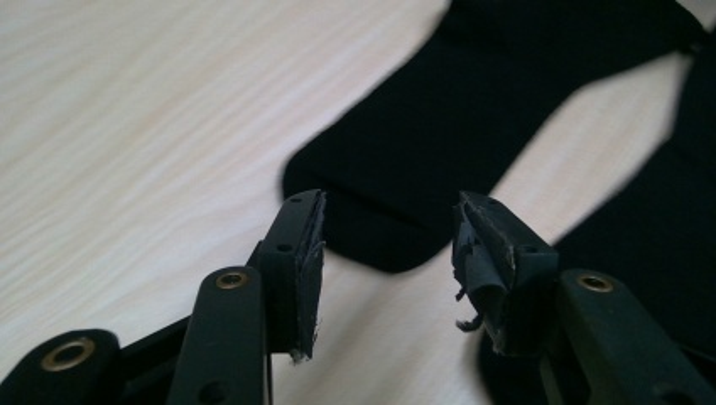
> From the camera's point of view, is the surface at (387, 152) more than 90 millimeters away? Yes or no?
Yes
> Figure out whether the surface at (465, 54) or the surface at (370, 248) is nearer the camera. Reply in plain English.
The surface at (370, 248) is closer.
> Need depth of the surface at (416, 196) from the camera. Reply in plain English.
165 millimeters or so.
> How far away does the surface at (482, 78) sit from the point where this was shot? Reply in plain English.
197 millimeters.
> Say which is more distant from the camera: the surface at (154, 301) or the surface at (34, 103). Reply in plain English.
Farther: the surface at (34, 103)
